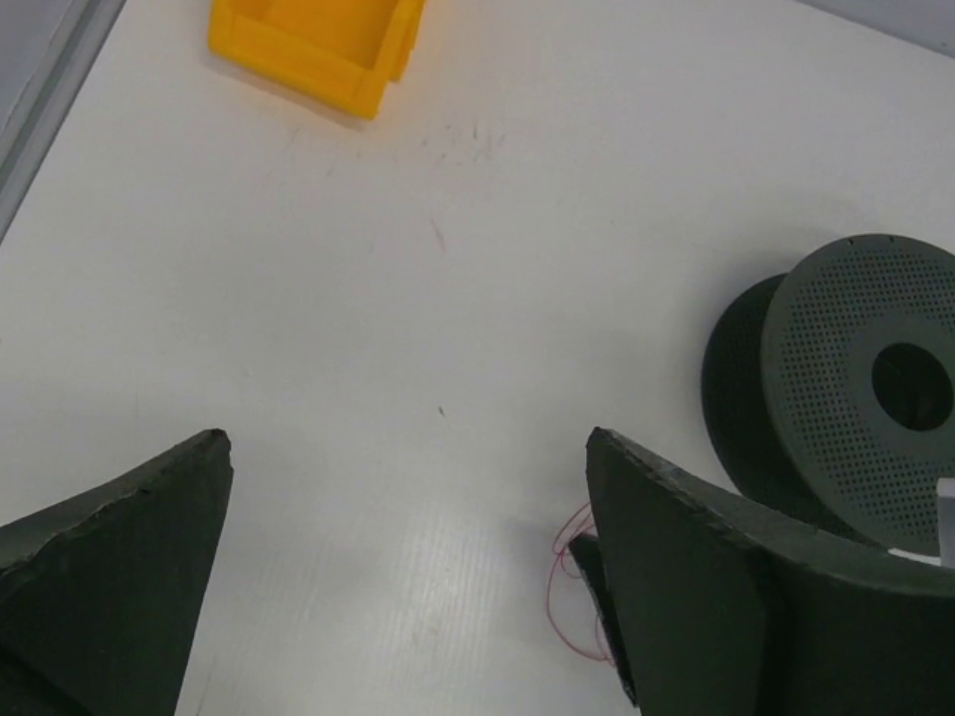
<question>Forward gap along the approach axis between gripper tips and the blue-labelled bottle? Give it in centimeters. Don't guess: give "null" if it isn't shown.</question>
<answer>null</answer>
<question>how far left or right do the fingers have to go to be in line with the spool at (890, 381)
Give it in centimeters. Don't guess: give "null" if it isn't shown.</question>
<answer>31cm to the right.</answer>
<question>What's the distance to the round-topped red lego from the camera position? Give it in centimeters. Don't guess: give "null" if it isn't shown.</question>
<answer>null</answer>
